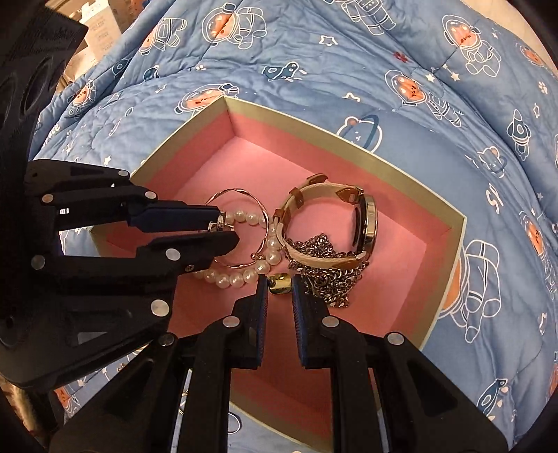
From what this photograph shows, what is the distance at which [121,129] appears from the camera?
21.7cm

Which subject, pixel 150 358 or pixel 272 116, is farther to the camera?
pixel 272 116

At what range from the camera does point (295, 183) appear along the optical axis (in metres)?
0.16

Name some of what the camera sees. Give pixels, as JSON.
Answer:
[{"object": "blue quilt", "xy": [453, 115]}, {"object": "silver chain", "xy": [324, 278]}, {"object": "thin bangle", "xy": [241, 194]}, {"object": "pearl bracelet", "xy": [241, 278]}, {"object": "gold ring", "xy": [279, 284]}, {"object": "silver ring", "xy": [219, 223]}]

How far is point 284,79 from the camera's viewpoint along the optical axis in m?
0.22

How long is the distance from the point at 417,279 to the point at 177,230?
163 mm

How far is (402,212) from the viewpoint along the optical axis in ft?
0.43

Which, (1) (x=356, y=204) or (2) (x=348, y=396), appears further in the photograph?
(1) (x=356, y=204)

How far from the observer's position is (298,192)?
0.436ft

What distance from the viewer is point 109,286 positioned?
0.06 meters

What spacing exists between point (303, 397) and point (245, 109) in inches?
8.25

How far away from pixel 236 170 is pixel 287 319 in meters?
0.12

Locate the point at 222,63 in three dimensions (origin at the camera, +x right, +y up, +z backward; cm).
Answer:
(-8.6, 24.7, -25.3)

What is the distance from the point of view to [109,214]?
9.0 cm

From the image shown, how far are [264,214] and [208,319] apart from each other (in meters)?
0.08

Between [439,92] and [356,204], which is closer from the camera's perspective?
[356,204]

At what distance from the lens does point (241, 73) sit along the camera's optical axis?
24.2 centimetres

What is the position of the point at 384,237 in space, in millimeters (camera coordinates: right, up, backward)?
(76, -9, -141)
